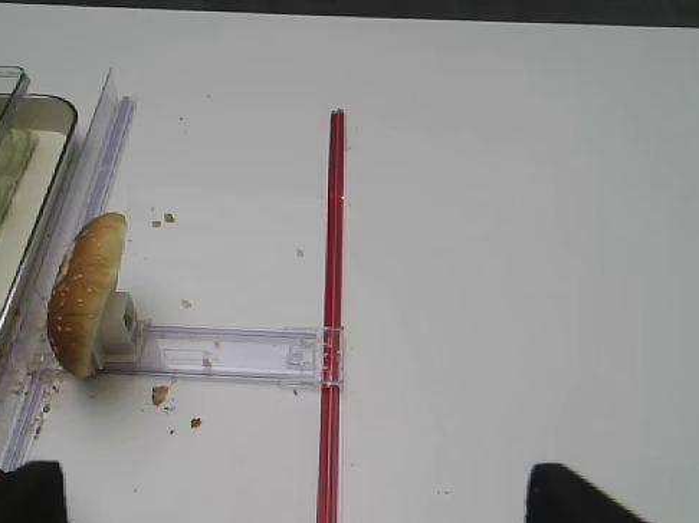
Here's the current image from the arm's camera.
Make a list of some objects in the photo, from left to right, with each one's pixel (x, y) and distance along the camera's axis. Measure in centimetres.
1. bread bun: [87, 278], 33.8 cm
2. clear plastic holder: [286, 357], 40.9 cm

